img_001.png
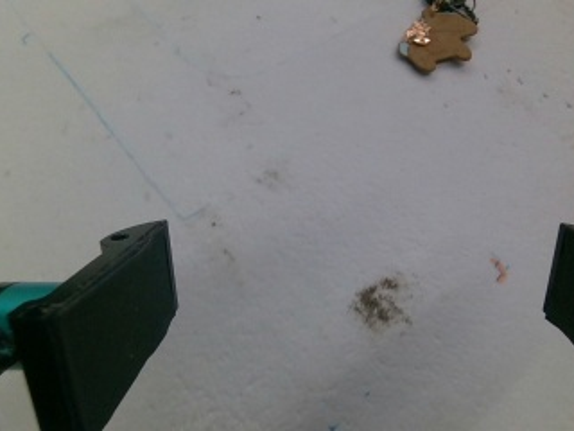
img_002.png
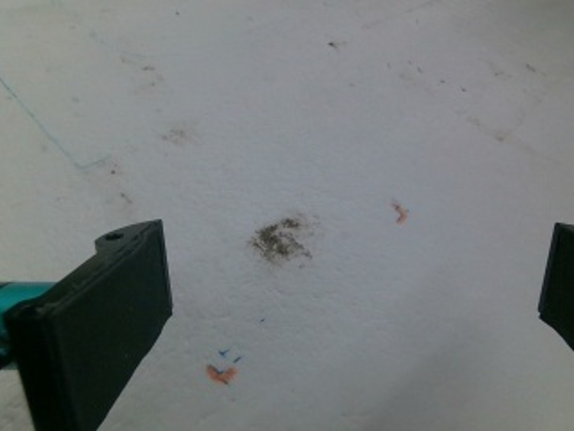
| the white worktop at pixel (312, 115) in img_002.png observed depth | 208 mm |
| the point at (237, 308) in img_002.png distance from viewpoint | 140 mm |
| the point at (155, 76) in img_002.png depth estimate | 213 mm |
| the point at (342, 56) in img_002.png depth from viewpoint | 247 mm |
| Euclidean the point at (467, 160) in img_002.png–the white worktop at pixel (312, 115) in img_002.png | 85 mm |
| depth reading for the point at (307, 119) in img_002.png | 205 mm |
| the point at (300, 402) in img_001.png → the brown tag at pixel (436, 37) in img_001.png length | 212 mm |
